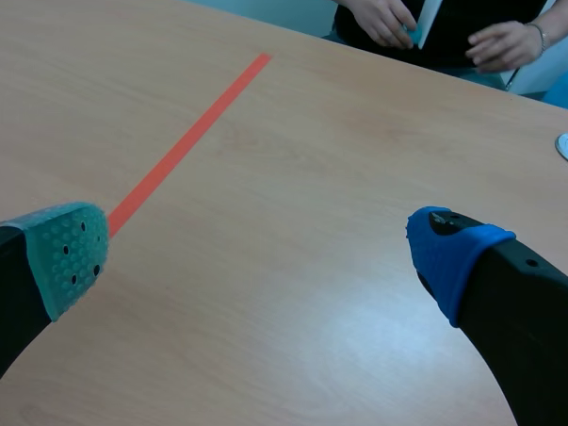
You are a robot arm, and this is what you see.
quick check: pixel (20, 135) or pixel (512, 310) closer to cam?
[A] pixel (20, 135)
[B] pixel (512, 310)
[B] pixel (512, 310)
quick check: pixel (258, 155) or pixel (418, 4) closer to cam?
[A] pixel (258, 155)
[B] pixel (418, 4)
[A] pixel (258, 155)
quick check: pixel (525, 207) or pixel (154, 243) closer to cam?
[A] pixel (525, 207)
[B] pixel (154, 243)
[B] pixel (154, 243)
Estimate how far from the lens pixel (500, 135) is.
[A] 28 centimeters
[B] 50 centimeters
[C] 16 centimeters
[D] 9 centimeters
[B] 50 centimeters
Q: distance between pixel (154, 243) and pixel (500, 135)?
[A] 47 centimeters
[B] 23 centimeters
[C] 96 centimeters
[A] 47 centimeters
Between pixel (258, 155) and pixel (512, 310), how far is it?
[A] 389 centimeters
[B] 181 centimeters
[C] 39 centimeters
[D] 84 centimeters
[C] 39 centimeters
